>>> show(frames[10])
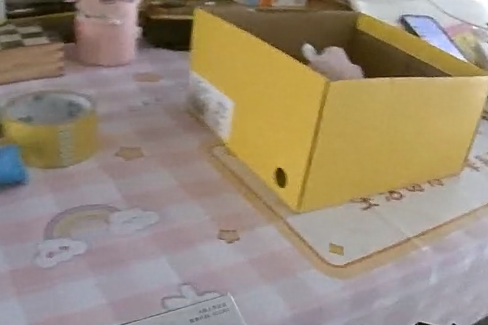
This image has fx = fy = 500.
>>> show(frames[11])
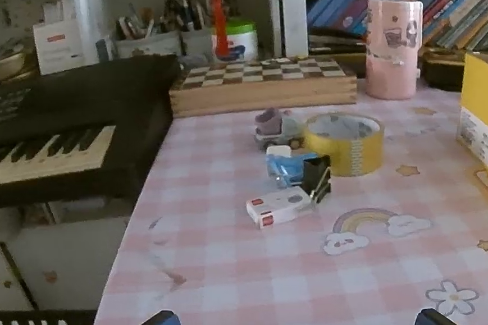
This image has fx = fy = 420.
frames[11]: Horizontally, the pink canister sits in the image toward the right.
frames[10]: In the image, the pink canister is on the left.
